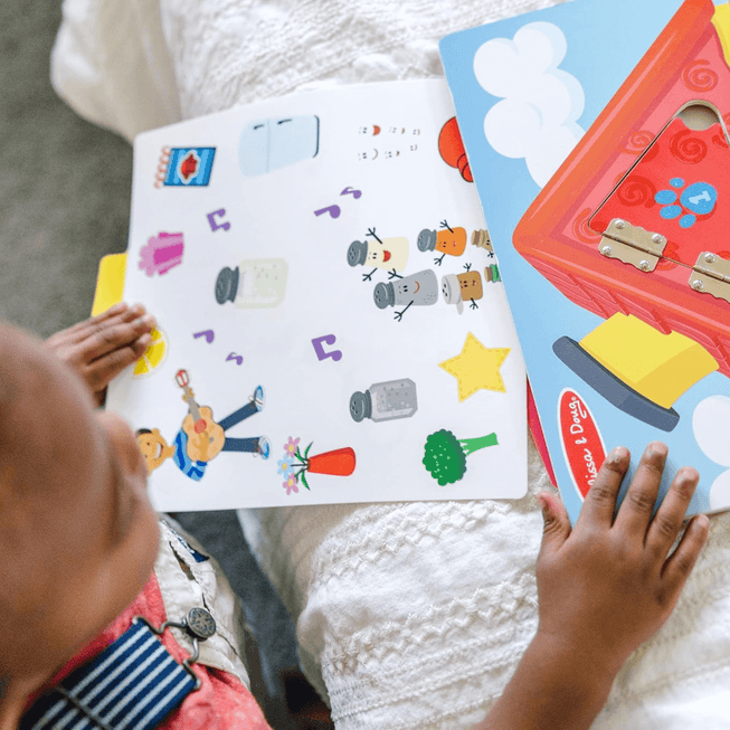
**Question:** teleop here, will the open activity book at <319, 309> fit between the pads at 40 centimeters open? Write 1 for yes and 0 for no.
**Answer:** 1

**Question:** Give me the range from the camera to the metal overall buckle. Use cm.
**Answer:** 55.3

